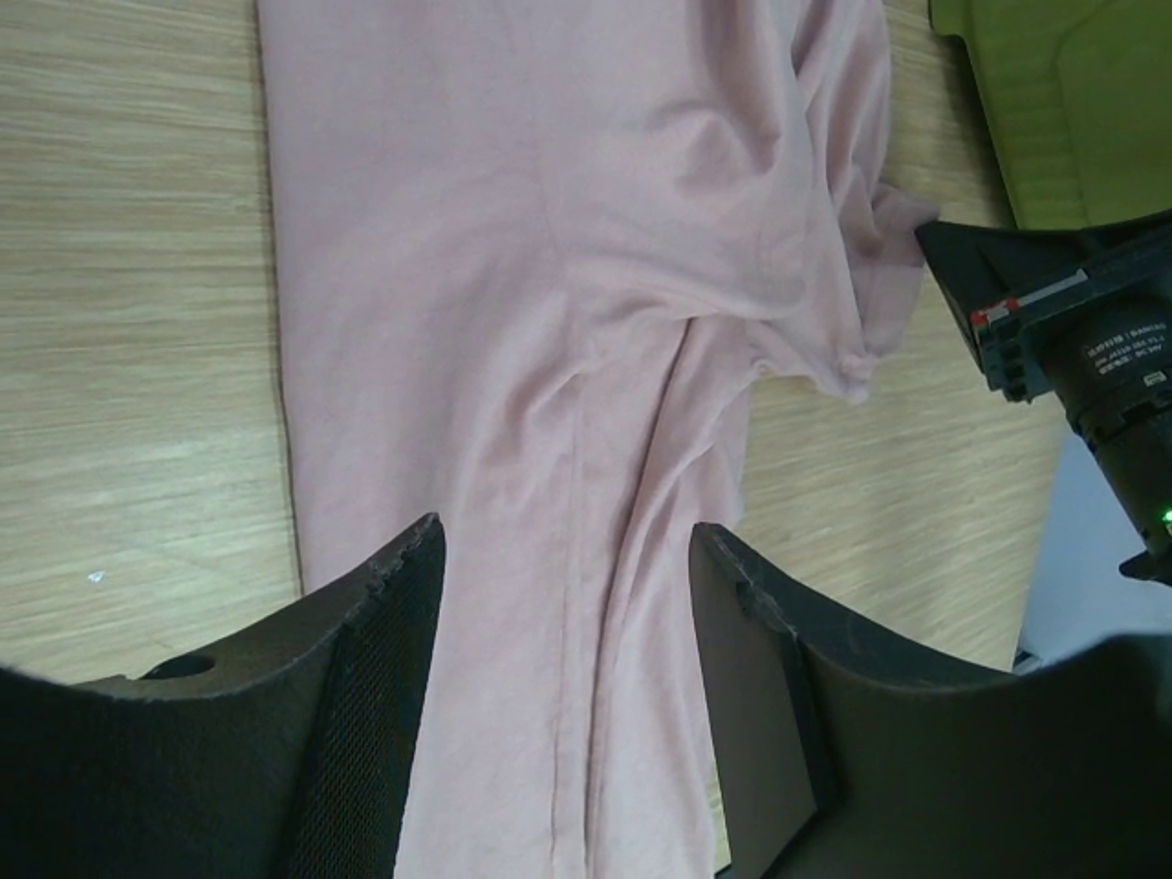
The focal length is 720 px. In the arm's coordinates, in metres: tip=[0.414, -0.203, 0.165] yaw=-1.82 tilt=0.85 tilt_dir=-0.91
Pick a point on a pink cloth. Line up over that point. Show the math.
Pink cloth: at (568, 215)
Spot straight below the gripper: (347, 416)
Gap right in the picture ≈ 0.091 m
Gap up in the picture ≈ 0.074 m
Picture right, in the arm's axes = (cos(yaw), sin(yaw)) = (cos(-1.82), sin(-1.82)) = (-0.247, -0.969)
Picture up, in the arm's axes = (-sin(yaw), cos(yaw)) = (0.969, -0.247)
Move = gap right * picture right + gap up * picture up = 0.091 * (-0.247, -0.969) + 0.074 * (0.969, -0.247) = (0.049, -0.106) m
New position = tip + move = (0.414, -0.203) + (0.049, -0.106) = (0.463, -0.309) m
Length of the move = sqrt(0.049^2 + (-0.106)^2) = 0.117 m
Lined up before moving (within 0.02 m)? 0.117 >= 0.02, so no
